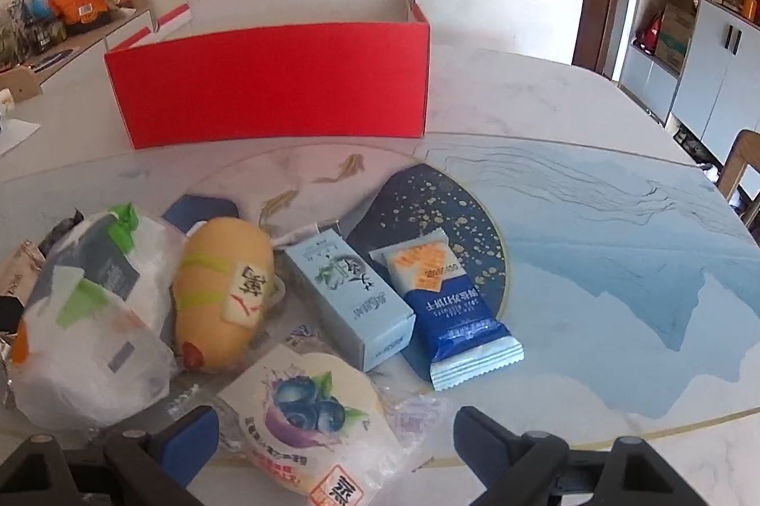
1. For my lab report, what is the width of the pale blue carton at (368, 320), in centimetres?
The pale blue carton at (368, 320): about 3.4 centimetres.
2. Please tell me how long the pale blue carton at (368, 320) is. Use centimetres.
About 7.4 centimetres, I think.
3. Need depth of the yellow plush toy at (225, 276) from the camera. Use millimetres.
Roughly 181 millimetres.
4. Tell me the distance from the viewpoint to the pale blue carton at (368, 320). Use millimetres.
Close to 189 millimetres.
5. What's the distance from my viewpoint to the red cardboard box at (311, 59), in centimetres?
The depth is 28.6 centimetres.
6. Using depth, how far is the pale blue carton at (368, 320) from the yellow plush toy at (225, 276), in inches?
~2.6 inches
